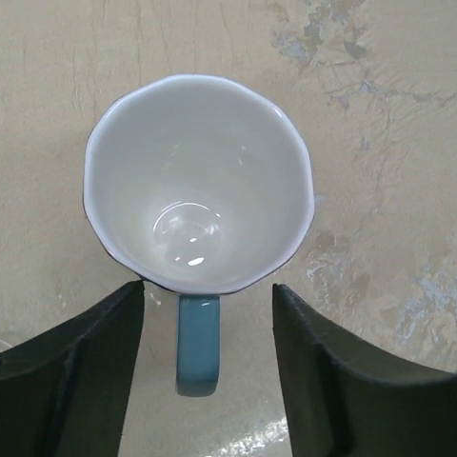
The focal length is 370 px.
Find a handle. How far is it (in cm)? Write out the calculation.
Position in the image: (197, 373)
Edge pixels: (177, 346), (219, 346)
Apparent size = 219 − 177 = 42 px
Real size ≈ 1.5 cm
Depth = focal length × real size / apparent size = 370 × 1.5 / 42 = 13.2 cm
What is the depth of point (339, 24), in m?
0.296
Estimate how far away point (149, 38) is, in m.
0.268
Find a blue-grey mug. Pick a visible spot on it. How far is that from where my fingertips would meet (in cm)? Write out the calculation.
Where the fingertips would meet: at (207, 293), depth ≈ 14.8 cm
Blue-grey mug: at (242, 202), depth ≈ 15.9 cm
Ahead = object depth − fingertip depth = 15.9 − 14.8 = 1.1 cm
Right of the fingertips ≈ 1.4 cm
Down from the fingertips ≈ -3.7 cm
Distance = √(ahead² + right² + down²) = √(1.1² + 1.4² + (-3.7)²) = 4.1 cm
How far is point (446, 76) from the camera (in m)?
0.300
